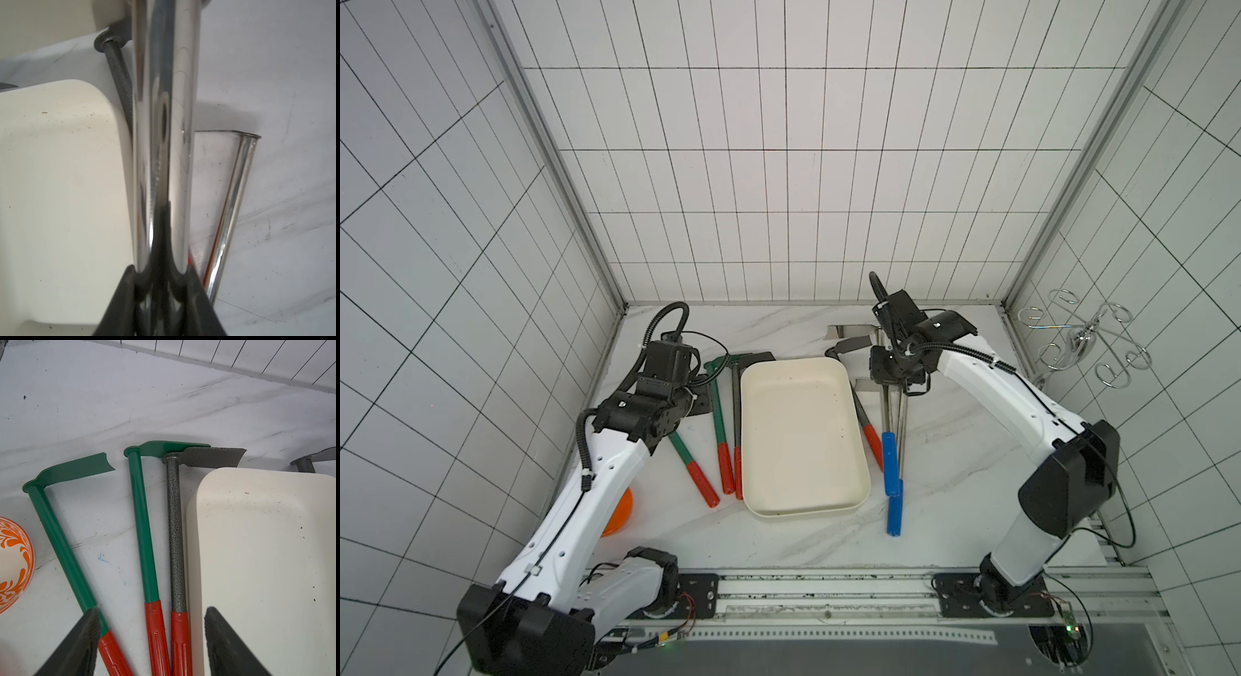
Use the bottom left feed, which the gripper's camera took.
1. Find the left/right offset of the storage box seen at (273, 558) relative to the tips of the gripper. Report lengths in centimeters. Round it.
right by 22 cm
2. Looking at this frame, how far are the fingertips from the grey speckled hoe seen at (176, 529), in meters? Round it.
0.21 m
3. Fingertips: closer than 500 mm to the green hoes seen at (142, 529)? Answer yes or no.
yes
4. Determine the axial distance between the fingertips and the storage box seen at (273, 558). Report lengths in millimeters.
189 mm
